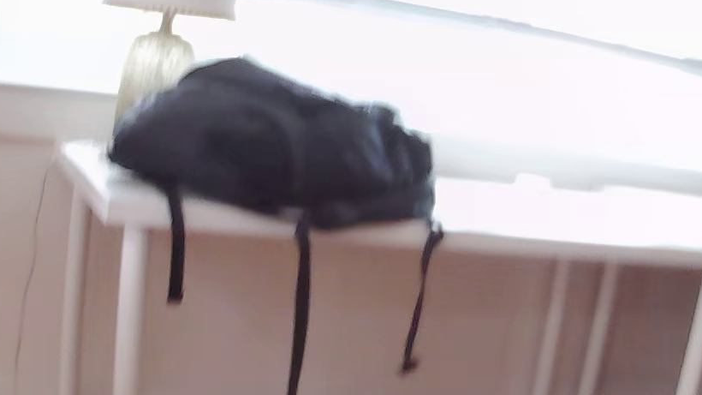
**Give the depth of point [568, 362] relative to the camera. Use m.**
2.57 m.

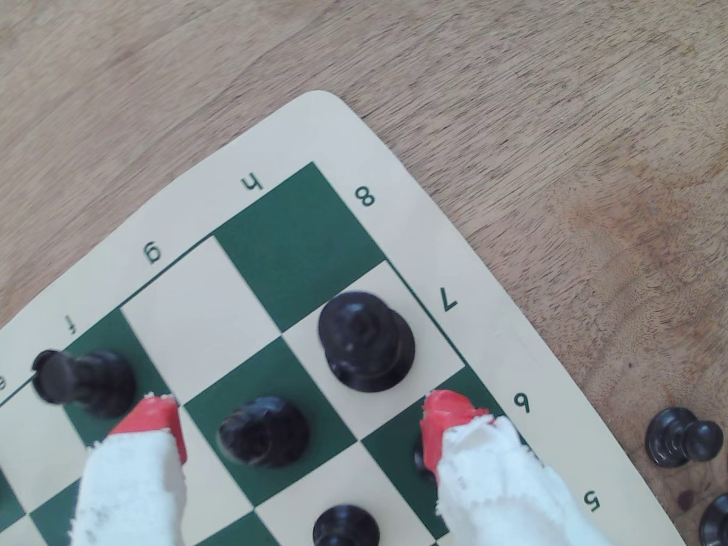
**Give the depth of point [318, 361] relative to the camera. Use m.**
0.18 m.

